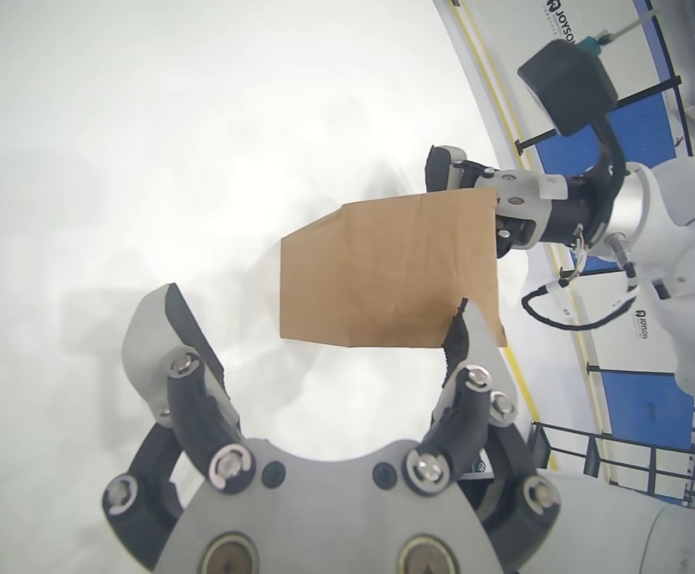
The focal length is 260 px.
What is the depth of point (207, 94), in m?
0.176
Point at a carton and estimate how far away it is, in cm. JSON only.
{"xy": [391, 274], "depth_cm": 12.6}
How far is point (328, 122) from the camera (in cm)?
24.4
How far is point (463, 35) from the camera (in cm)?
209.6
